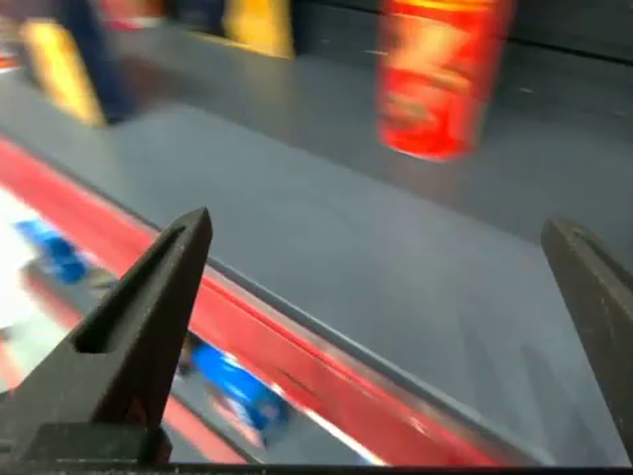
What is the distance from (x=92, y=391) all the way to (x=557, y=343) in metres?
0.23

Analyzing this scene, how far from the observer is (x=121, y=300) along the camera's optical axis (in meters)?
0.09

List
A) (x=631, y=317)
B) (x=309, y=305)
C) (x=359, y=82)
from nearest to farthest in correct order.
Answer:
(x=631, y=317) < (x=309, y=305) < (x=359, y=82)

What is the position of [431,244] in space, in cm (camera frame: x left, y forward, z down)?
(-7.6, 27.7, 0.5)

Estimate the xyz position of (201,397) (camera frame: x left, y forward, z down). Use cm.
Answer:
(15.5, 59.0, 21.7)

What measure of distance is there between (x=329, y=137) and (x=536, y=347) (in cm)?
23.6

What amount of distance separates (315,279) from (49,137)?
295 millimetres

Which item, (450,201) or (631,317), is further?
(450,201)

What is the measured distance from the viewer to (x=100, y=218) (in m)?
0.33

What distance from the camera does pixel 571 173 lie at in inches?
12.66

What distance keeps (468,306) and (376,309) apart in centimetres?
5.3

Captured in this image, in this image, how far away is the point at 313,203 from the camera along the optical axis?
0.31 m

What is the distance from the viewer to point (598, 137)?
0.35 meters

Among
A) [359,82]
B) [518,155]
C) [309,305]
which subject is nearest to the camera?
[309,305]

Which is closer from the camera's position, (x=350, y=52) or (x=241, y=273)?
(x=241, y=273)

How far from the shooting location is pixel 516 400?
20.0cm

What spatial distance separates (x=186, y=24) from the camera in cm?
56.3

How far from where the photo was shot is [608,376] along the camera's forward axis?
0.290 ft

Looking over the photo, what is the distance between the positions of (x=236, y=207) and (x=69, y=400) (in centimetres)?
24.8

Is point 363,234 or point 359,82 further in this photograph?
point 359,82

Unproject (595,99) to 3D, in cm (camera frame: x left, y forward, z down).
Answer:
(-26.4, 38.2, -13.1)

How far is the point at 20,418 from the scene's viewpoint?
0.220 feet
